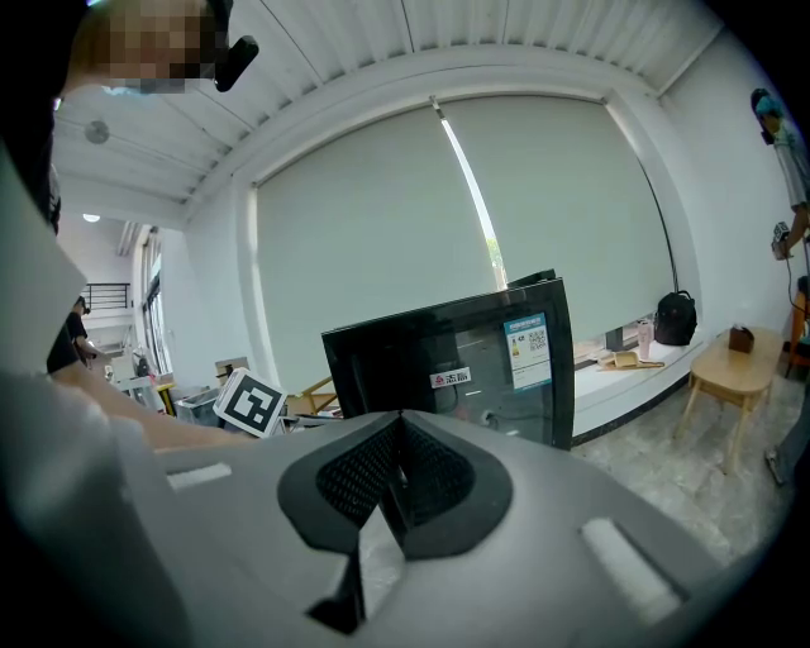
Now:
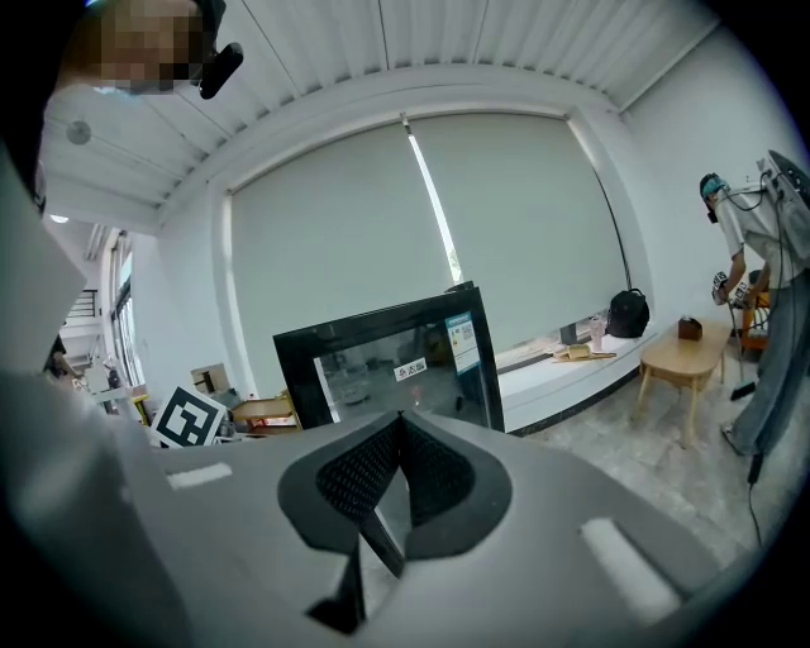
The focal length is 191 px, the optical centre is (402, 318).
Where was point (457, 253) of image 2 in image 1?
[499, 245]
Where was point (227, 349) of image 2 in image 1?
[251, 343]
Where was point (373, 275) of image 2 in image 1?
[406, 268]
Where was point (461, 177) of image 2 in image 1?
[500, 163]
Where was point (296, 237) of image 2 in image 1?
[323, 228]
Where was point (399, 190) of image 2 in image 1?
[433, 177]
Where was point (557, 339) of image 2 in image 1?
[601, 344]
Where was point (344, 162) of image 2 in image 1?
[373, 150]
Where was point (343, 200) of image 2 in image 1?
[372, 189]
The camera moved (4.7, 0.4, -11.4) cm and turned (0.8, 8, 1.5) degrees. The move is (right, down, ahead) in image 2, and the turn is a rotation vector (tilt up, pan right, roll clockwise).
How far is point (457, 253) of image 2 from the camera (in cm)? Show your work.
In image 1: (499, 245)
Lens distortion: too large to triangulate
Depth ≈ 125.0 cm
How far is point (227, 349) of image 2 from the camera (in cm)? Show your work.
In image 1: (251, 343)
Lens distortion: too large to triangulate
Depth ≈ 124.0 cm
